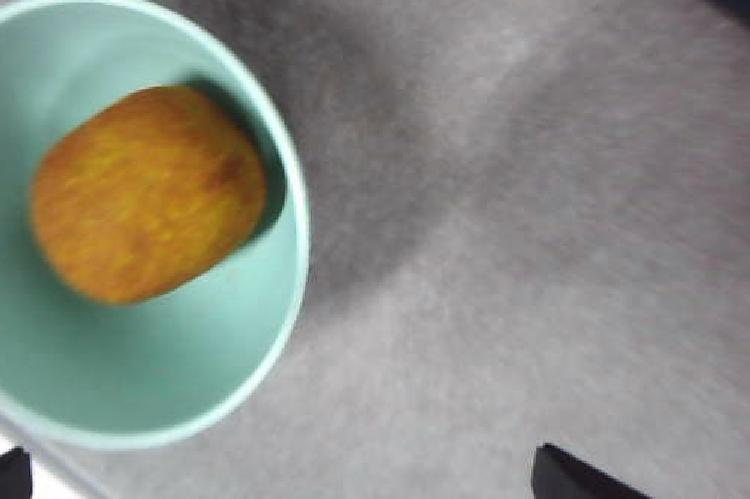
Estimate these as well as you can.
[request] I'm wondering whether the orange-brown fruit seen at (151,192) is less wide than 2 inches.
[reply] No.
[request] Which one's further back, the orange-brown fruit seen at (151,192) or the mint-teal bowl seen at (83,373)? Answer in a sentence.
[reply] Between the orange-brown fruit seen at (151,192) and the mint-teal bowl seen at (83,373), the one lying at greater depth is the mint-teal bowl.
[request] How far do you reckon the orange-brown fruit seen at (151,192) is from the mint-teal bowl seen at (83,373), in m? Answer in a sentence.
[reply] A straight line from the orange-brown fruit seen at (151,192) to the mint-teal bowl seen at (83,373) would be 0.066 metres long.
